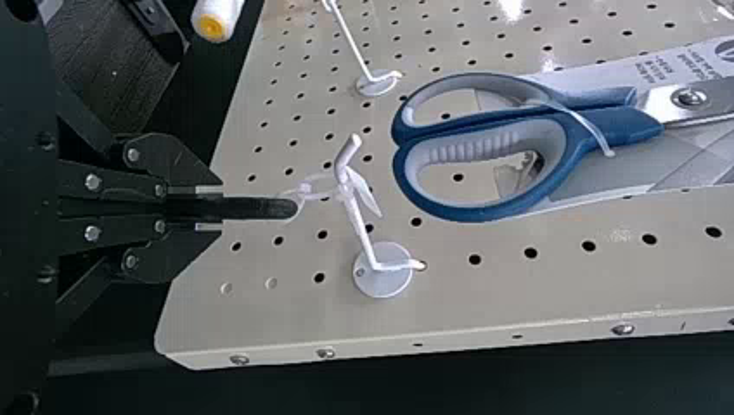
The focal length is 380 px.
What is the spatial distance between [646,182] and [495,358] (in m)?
0.124

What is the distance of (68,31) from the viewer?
49.1 centimetres

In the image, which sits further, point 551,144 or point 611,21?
point 611,21

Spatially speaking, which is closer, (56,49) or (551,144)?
(551,144)

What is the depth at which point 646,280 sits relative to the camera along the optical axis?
177mm

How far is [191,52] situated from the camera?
2.385ft

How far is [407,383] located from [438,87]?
0.153m

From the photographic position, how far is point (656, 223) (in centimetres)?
19.2

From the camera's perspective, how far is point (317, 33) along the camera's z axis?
1.249 ft

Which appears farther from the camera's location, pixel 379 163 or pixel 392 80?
pixel 392 80

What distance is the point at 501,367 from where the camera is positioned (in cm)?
19.5

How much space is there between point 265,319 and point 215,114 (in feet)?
1.482

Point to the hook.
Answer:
(359,222)

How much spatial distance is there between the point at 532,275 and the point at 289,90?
25.1 cm

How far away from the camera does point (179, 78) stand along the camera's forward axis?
26.74 inches

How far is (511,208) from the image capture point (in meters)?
0.112

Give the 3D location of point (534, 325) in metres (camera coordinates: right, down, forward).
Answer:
(0.077, 0.057, 0.178)

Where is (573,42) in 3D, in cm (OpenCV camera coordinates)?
(15.6, -12.7, 28.9)
